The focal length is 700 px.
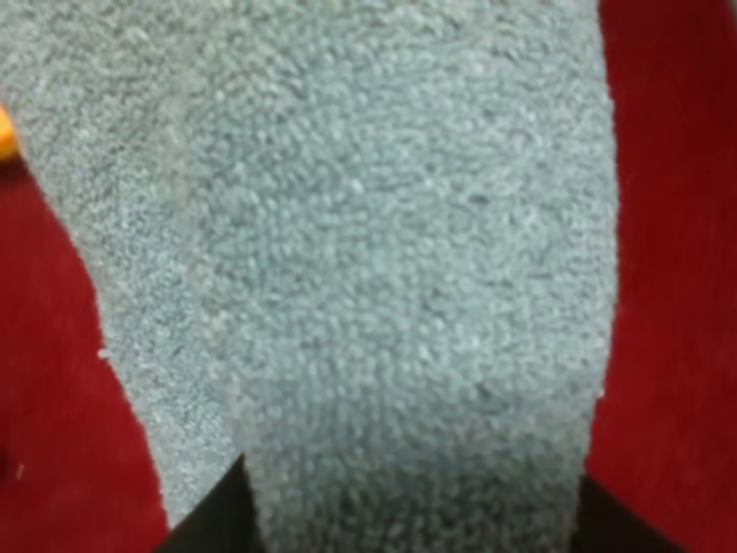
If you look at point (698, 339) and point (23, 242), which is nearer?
point (23, 242)

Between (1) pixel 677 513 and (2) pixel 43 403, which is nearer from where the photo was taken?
(2) pixel 43 403

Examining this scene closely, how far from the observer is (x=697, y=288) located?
33.9 cm

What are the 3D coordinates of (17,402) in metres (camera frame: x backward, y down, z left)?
(-0.298, 0.053, 0.149)

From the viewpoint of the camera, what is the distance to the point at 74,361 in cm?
29.9

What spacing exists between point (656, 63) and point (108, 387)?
0.28 m

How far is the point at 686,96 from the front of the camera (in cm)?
32.4

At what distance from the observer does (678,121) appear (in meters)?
0.33

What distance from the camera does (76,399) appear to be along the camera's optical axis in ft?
0.99

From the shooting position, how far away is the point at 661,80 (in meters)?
0.32

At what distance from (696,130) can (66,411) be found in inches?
12.10

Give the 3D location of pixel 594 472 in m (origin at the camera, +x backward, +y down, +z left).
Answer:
(-0.345, 0.096, -0.109)

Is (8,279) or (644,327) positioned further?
(644,327)

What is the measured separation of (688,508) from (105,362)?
0.29m

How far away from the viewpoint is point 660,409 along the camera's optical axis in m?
0.35

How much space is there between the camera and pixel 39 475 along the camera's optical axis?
0.30 metres

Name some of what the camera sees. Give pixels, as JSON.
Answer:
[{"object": "towel", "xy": [380, 265]}]
